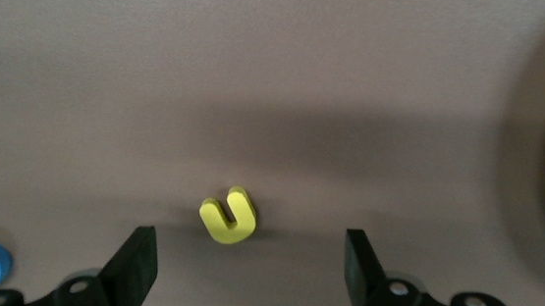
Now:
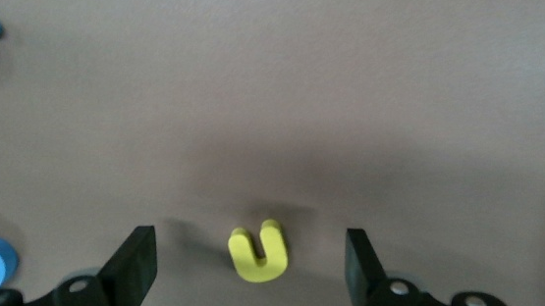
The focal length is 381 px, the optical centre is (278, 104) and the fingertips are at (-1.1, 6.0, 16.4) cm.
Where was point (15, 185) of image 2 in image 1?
out of view
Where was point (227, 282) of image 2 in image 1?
[204, 246]
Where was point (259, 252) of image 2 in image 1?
[230, 217]
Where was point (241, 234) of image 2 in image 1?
[210, 203]
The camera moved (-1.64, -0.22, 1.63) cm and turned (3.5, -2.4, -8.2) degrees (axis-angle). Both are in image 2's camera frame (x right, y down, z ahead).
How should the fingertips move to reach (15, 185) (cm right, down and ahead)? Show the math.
Match in image 1: out of view, so can't triangulate
Depth: about 17.1 cm
Right of the camera: about -12.0 cm
Down from the camera: about 3.7 cm
Offset = (right, down, depth) - fingertips = (-12.0, 3.7, 17.1) - (-1.1, 6.0, 16.4) = (-10.9, -2.3, 0.7) cm
Between the fingers? no
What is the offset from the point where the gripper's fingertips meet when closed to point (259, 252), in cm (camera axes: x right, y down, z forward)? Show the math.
Match in image 1: (230, 217)
Lens distortion: small
Without the rotation = (230, 217) rotated by (-3.5, 2.4, 8.2) degrees = (228, 235)
Shift in x = 228 - 259 = -31 px
Pixels from centre = 228 - 278 = -50 px
Depth = (focal length * move right - pixels from centre * move ahead) / shift = (381 * (-1.64) - (-50) * 1.63) / (-31) = (-624.84 - (-81.5)) / (-31) = -543.34 / (-31) = 17.5 cm
Right of the camera = (x - centre x) * depth / focal length = (259 - 278) * 17.5 / 381 = -0.9 cm
Down from the camera = (y - centre y) * depth / focal length = (252 - 104) * 17.5 / 381 = 6.8 cm
Offset = (right, down, depth) - fingertips = (-0.9, 6.8, 17.5) - (-1.1, 6.0, 16.4) = (0.2, 0.8, 1.1) cm
Between the fingers? maybe
